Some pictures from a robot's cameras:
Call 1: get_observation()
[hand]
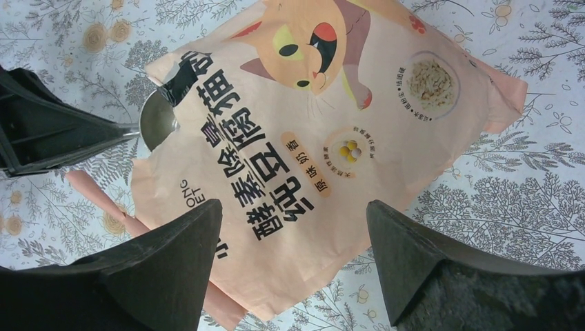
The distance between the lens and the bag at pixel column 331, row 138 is 21 centimeters.
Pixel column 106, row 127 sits 27 centimeters from the camera.
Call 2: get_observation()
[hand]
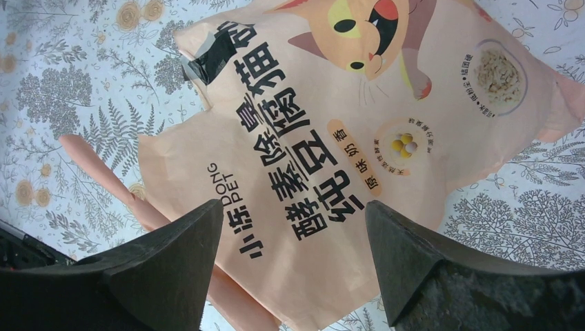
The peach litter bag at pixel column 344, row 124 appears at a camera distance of 19 centimeters.
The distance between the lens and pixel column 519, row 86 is 19 centimeters.
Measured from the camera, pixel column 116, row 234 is 38 centimeters away.
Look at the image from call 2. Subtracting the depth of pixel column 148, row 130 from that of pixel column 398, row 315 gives -27 centimeters.
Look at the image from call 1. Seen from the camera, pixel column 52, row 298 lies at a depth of 5 centimeters.
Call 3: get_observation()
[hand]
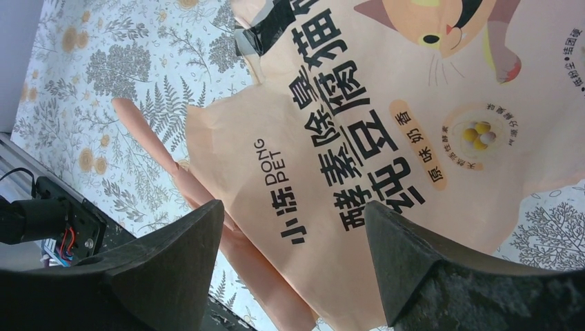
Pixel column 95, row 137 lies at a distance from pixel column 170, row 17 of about 22 centimeters.
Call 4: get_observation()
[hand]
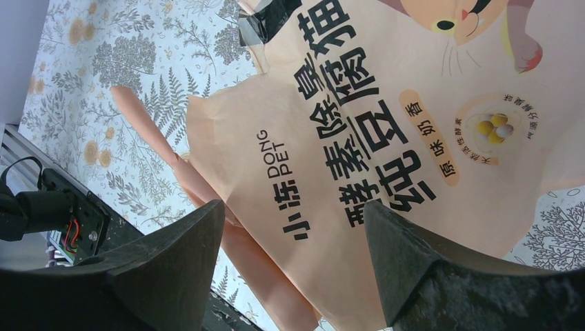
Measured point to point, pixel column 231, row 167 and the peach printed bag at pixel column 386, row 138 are 9 centimeters apart.
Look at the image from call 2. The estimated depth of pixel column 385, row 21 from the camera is 18 centimeters.
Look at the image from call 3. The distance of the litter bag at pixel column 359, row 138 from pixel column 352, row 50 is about 5 centimeters.
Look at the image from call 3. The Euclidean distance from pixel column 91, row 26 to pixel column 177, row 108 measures 25 centimeters.
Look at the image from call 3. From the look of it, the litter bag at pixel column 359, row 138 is 17 centimeters from the camera.
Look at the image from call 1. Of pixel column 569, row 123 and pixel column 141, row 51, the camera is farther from pixel column 141, row 51.
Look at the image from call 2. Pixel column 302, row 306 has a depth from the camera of 17 centimeters.
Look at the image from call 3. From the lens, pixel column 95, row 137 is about 46 centimeters away.
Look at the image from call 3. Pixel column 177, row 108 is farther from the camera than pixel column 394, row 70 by 22 centimeters.
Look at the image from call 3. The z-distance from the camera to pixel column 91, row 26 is 48 centimeters.
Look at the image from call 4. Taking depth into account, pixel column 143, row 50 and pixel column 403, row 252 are 46 centimeters apart.
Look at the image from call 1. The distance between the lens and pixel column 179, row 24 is 36 centimeters.
